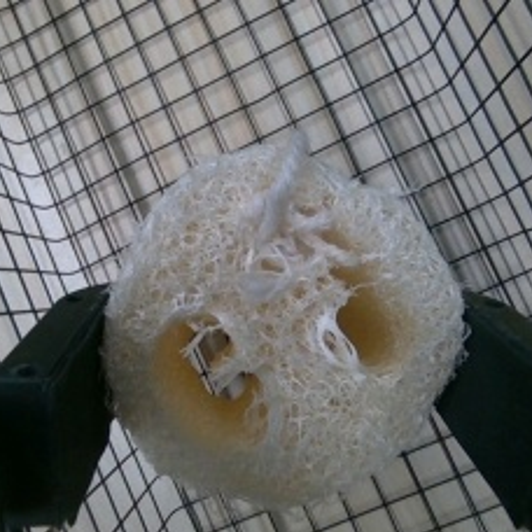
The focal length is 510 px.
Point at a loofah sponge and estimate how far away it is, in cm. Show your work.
Location: (283, 346)
Endpoints: (182, 479), (371, 190)
Apparent size = √((371 − 182)² + (479 − 190)²) = 345 px
Actual size ≈ 5.3 cm
Depth = focal length × actual size ÷ apparent size = 510 × 5.3 ÷ 345 = 7.8 cm
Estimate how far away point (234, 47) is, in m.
0.180
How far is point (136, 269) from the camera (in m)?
0.074
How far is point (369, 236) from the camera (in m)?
0.074
